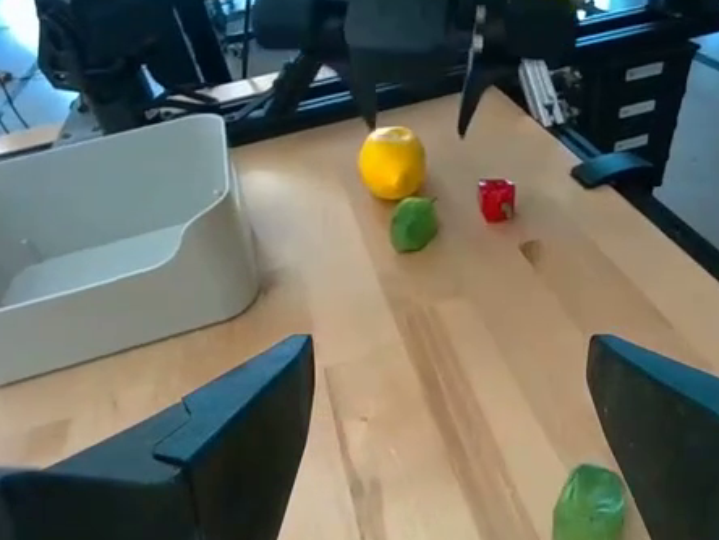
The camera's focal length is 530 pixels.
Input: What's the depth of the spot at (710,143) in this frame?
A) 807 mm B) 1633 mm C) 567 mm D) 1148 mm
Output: B) 1633 mm
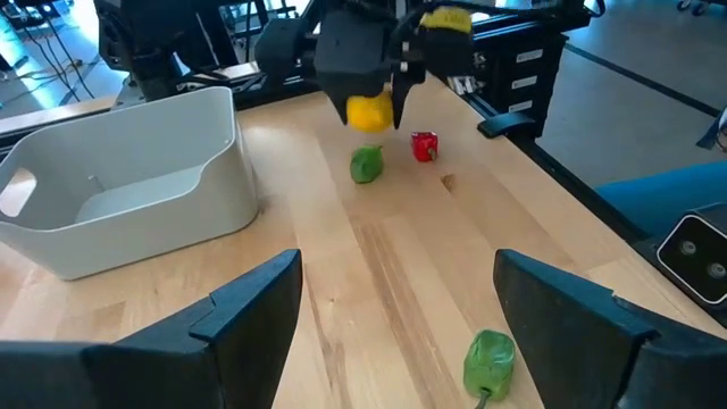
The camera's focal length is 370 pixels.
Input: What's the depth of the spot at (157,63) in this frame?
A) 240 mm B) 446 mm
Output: B) 446 mm
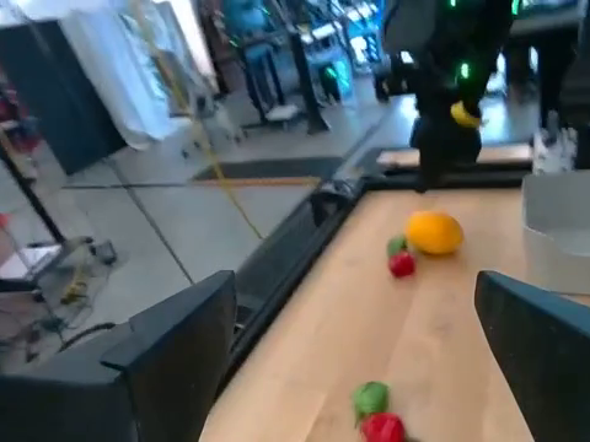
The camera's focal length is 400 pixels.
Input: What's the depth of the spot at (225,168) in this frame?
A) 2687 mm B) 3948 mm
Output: B) 3948 mm
